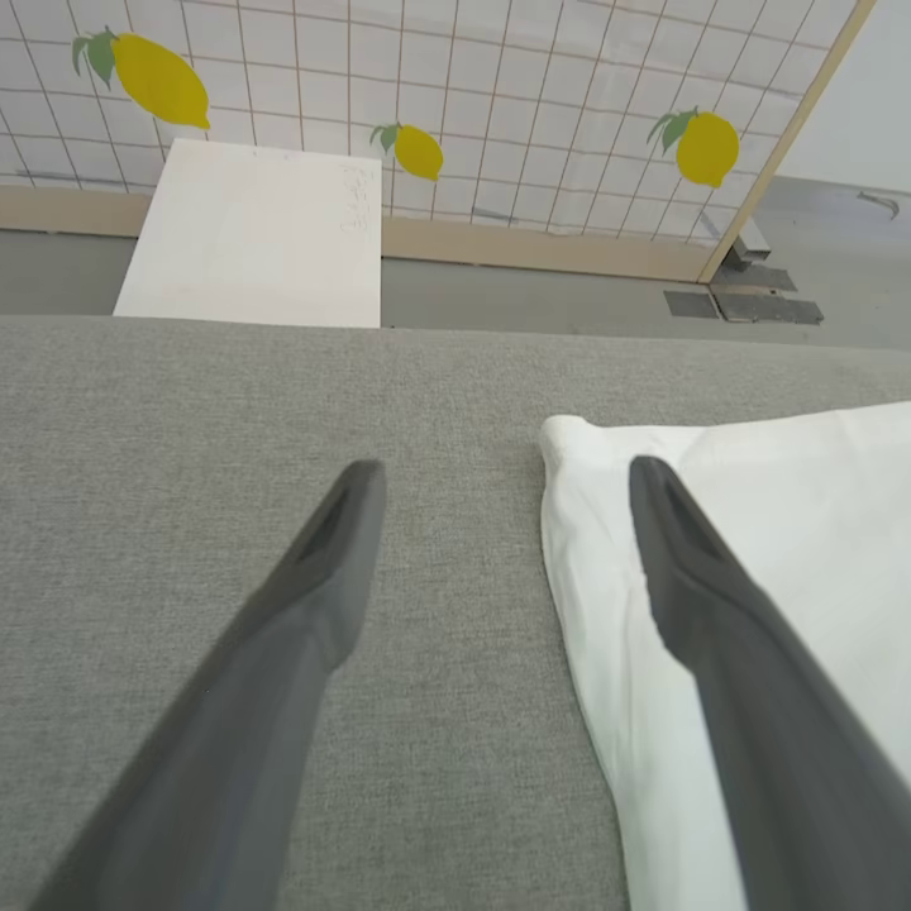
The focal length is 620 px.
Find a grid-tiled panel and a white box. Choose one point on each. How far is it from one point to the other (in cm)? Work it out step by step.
Grid-tiled panel: at (497, 76), depth: about 62.7 cm
White box: at (253, 233), depth: about 59.0 cm
Gap in the image plane: about 29.2 cm
Depth gap = 62.7 - 59.0 = 3.7 cm
Straight-line distance = sqrt(gap in the image plane^2 + depth gap^2) = sqrt(29.2^2 + 3.7^2) = 29.4 cm
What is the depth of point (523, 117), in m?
0.666
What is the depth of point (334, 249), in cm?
59.8
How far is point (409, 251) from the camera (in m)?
0.795
